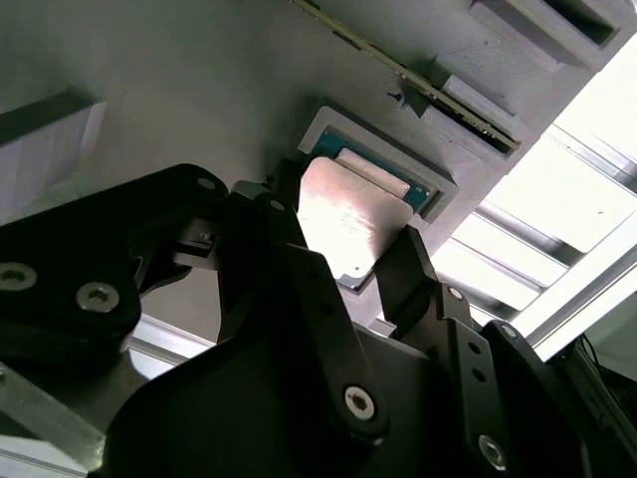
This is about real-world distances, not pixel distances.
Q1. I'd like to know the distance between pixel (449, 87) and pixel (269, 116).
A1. 0.063 metres

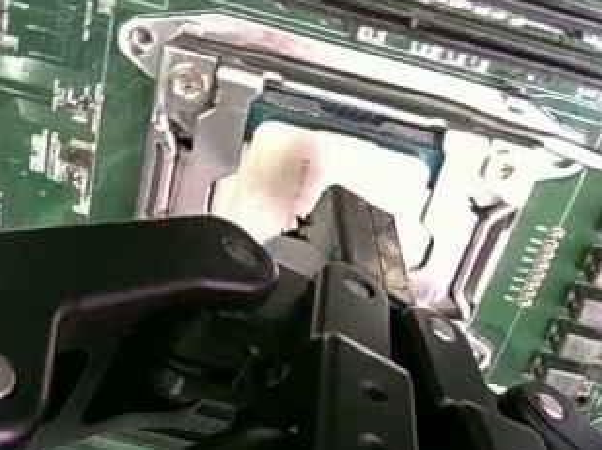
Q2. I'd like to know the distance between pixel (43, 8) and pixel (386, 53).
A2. 0.073 metres

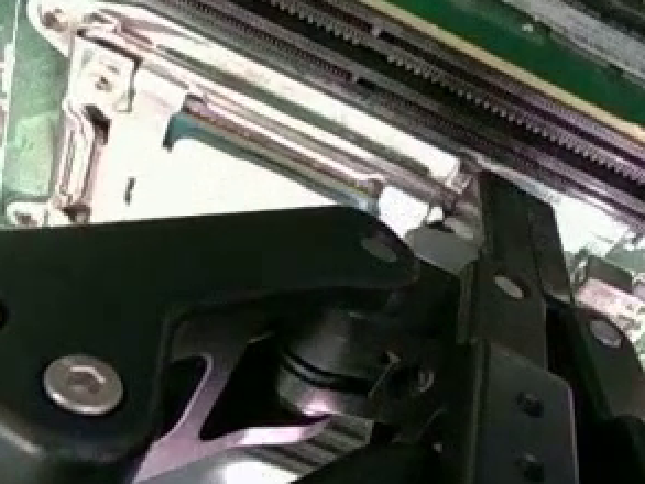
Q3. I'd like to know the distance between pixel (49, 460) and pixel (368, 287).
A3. 0.047 metres

